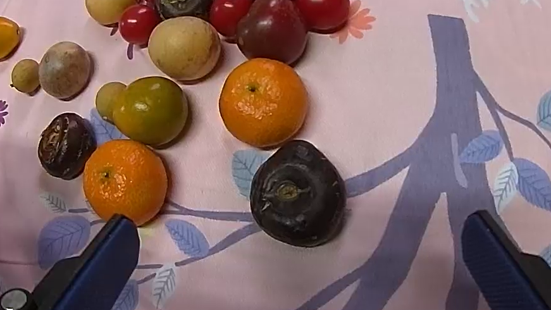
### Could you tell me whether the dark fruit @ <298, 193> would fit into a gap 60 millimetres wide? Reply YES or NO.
YES

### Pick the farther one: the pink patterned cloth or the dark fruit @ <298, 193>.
pink patterned cloth

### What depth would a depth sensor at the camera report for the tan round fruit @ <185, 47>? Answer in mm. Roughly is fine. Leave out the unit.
204

